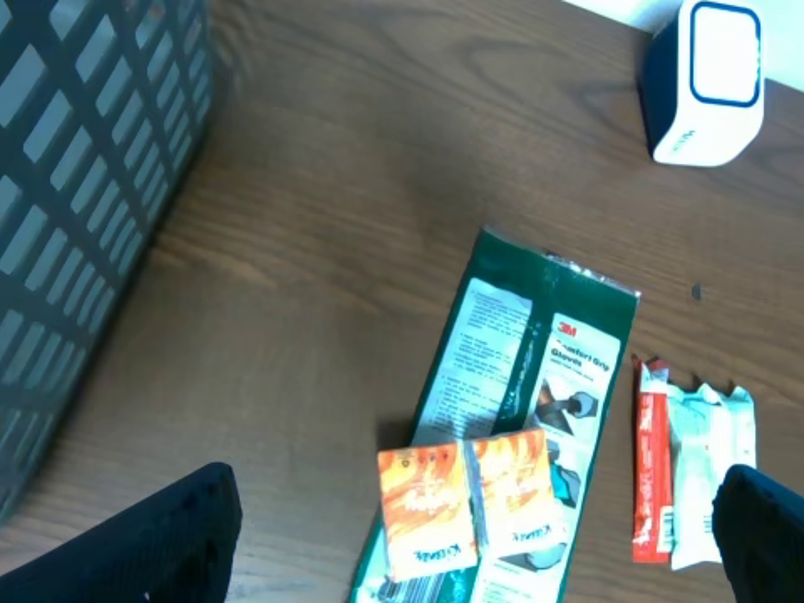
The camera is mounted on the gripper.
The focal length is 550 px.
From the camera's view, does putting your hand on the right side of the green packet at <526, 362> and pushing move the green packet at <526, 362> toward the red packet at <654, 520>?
no
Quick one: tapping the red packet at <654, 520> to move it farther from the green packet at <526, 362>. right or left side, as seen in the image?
left
